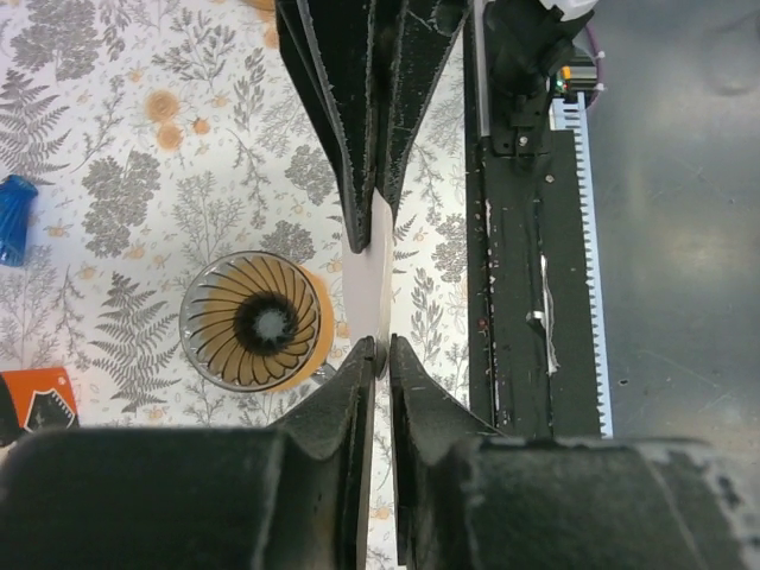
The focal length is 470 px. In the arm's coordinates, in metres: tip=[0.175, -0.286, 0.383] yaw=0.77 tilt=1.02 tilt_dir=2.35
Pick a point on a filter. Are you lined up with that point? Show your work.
Filter: pixel (254, 315)
Spot straight below the gripper: (389, 355)
Error right in the image ≈ -0.122 m
Error up in the image ≈ 0.036 m
Image right, in the arm's axes = (cos(yaw), sin(yaw)) = (cos(0.77), sin(0.77)) = (0.718, 0.696)
Image up, in the arm's axes = (-sin(yaw), cos(yaw)) = (-0.696, 0.718)
Move = error right · image right + error up · image up = -0.122 · (0.718, 0.696) + 0.036 · (-0.696, 0.718) = (-0.113, -0.059) m
New position = tip + move = (0.175, -0.286) + (-0.113, -0.059) = (0.062, -0.345) m
Length of the move = √((-0.113)² + (-0.059)²) = 0.127 m
Lined up (within 0.02 m)? 0.127 ≥ 0.02, so no
